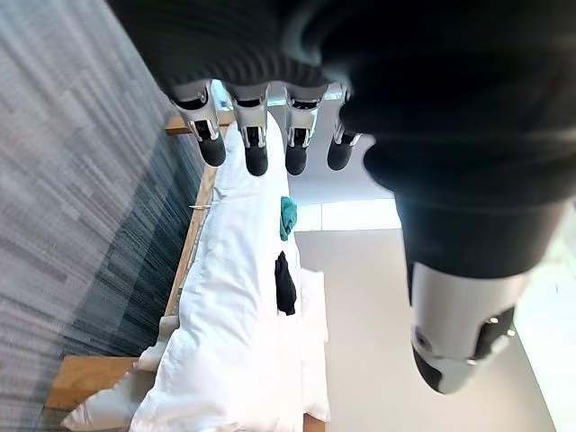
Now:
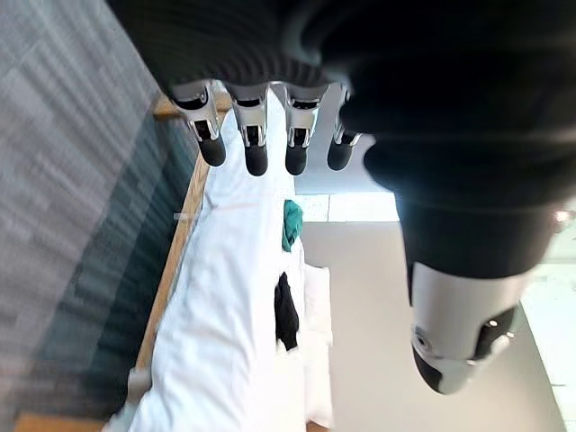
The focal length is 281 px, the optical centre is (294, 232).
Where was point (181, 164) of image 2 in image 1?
[188, 172]
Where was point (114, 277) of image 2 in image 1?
[137, 260]
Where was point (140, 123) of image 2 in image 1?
[156, 137]
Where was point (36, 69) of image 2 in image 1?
[84, 89]
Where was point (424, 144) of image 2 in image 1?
on the gripper
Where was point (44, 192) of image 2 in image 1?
[88, 184]
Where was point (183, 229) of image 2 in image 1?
[197, 216]
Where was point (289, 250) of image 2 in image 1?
[286, 239]
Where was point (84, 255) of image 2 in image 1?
[115, 237]
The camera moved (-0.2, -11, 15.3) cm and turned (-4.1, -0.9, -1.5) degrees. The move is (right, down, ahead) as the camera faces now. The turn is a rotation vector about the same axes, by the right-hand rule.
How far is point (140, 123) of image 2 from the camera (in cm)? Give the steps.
Match in image 1: (156, 137)
Lens distortion: small
With the camera's turn undone = (156, 137) rotated by (4.1, 0.9, 1.5) degrees = (161, 111)
Parallax in x = 161 − 140 = 21 px
Pixels from centre = 161 − 294 = -133 px
Depth = (focal length × move right − pixels from centre × move ahead) / parallax = (281 × (-0.2) − (-133) × 15.3) / 21 = (-56.2 − (-2034.9)) / 21 = 1978.7 / 21 = 94.2 cm
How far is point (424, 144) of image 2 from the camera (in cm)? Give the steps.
Match in image 1: it moves with the camera, so can't triangulate
Depth by eye ≈ 5.8 cm
